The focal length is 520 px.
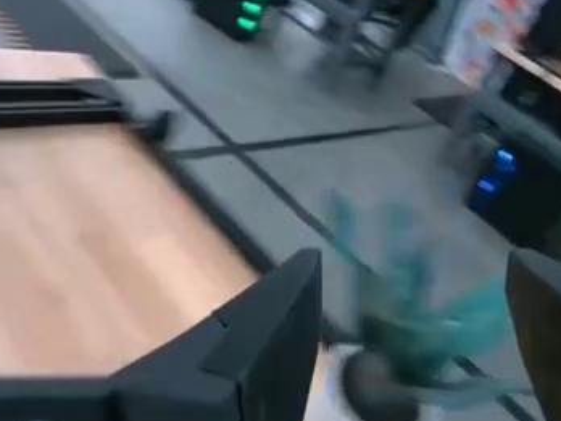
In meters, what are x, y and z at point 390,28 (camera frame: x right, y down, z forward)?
(0.906, -1.495, 4.104)

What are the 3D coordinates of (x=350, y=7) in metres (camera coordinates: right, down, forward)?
(0.523, -1.508, 3.751)

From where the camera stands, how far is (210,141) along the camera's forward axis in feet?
8.687

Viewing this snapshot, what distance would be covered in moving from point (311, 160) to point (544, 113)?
1479 mm

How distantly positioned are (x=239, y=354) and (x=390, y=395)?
1.305ft

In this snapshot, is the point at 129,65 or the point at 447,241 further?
the point at 129,65

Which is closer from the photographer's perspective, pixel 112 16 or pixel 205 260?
pixel 205 260

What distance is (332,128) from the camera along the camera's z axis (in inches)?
131.42

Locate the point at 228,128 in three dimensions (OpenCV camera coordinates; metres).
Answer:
(-0.267, -0.441, 2.822)

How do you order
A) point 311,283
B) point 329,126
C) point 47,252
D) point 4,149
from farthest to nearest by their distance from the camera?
point 329,126, point 4,149, point 47,252, point 311,283

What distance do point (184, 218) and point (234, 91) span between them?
2.702 m

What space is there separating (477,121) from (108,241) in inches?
136.73

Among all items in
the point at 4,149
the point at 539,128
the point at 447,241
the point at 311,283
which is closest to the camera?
the point at 311,283

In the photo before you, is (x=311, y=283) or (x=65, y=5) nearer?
(x=311, y=283)

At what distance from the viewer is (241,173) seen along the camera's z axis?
2.499 meters

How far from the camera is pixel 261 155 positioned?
269.4cm

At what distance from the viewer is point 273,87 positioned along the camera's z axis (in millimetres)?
3521

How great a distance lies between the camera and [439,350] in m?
0.349

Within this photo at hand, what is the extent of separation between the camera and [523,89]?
3.003 metres

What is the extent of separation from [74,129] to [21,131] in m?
0.063

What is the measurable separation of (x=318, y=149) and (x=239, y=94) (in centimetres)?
64.1

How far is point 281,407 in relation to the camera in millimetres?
84

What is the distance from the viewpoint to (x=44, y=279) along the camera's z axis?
0.510 meters
